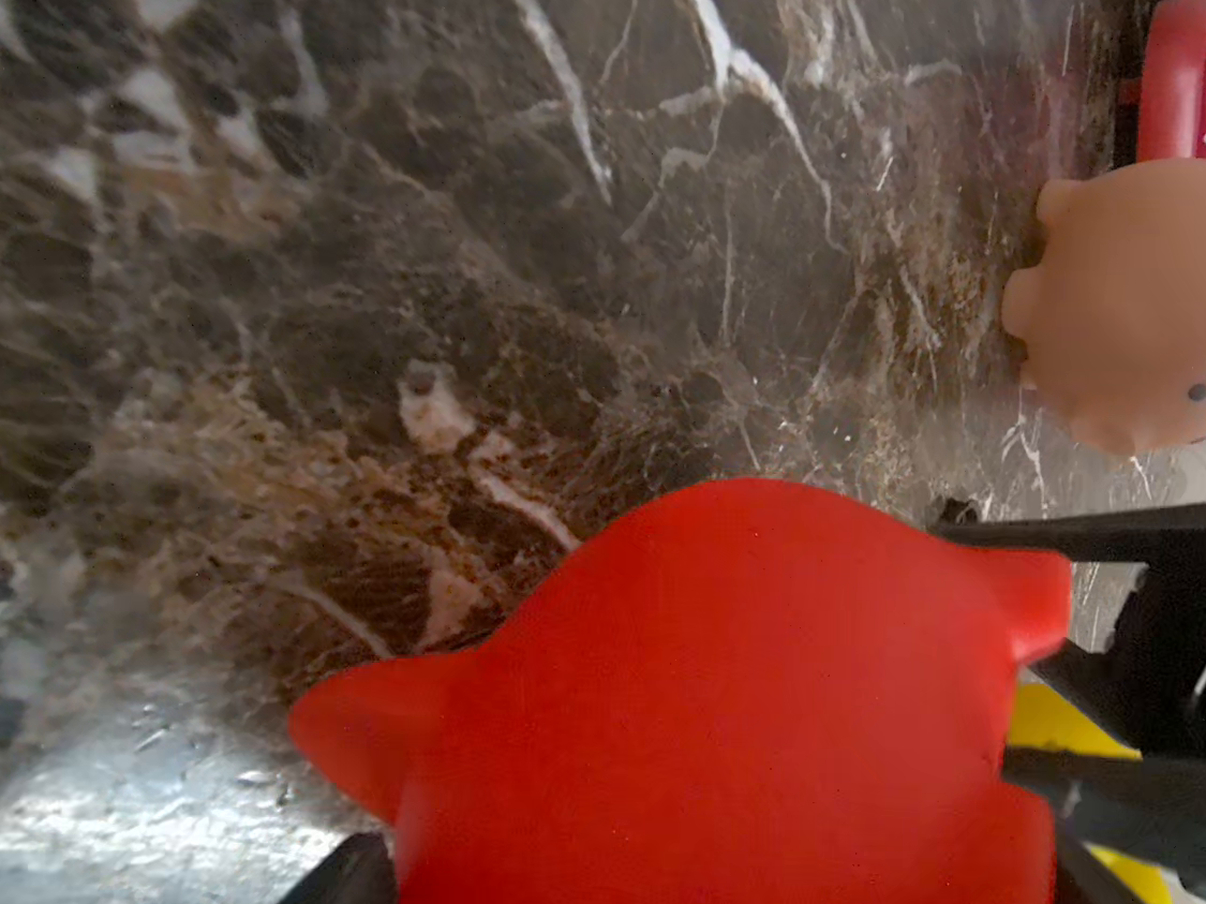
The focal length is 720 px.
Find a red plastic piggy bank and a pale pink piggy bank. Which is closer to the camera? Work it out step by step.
Red plastic piggy bank: pixel (725, 856), depth: about 8.0 cm
Pale pink piggy bank: pixel (1160, 315), depth: about 27.8 cm
Comparison: 8.0 < 27.8
Closer to the camera: red plastic piggy bank
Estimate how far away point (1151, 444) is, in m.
0.302
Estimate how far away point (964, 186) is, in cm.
27.3
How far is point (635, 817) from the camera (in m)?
0.083
